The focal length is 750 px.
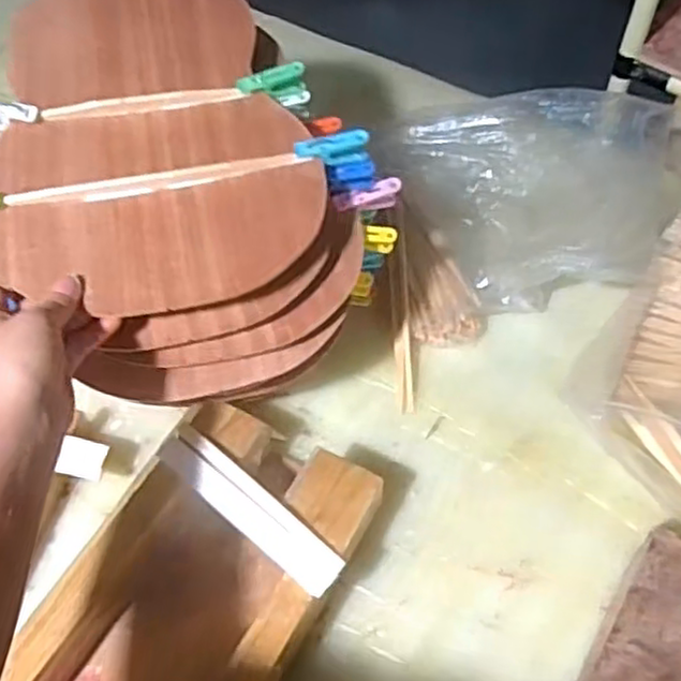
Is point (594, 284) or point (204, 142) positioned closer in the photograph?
point (204, 142)

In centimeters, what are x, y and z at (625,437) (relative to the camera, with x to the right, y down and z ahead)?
(26.2, 8.9, 68.0)

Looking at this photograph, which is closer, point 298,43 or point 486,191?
point 486,191

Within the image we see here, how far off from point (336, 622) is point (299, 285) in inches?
10.41

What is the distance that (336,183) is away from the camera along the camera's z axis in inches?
23.72

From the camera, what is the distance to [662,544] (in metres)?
0.56

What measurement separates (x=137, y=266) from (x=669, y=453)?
0.48m

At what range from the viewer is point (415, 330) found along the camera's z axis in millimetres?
740

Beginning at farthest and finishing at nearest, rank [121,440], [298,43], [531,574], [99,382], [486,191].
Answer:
[298,43] → [486,191] → [121,440] → [531,574] → [99,382]

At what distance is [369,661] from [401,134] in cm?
54.5

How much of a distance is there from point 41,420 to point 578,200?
602mm

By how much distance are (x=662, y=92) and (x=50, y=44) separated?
2.528 feet

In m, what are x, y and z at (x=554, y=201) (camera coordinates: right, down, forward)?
(0.235, -0.153, 0.814)

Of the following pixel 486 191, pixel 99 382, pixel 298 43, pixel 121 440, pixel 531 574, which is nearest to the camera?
pixel 99 382

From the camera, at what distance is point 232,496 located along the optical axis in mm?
576

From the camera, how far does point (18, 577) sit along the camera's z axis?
40.8 cm

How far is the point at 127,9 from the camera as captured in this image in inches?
24.91

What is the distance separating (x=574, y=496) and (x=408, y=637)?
0.635ft

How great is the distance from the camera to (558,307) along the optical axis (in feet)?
2.55

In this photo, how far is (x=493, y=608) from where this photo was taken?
0.60 metres

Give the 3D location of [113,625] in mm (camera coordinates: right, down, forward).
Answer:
(-172, 216, 574)

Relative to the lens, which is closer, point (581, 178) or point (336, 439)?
point (336, 439)

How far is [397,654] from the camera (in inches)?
22.53
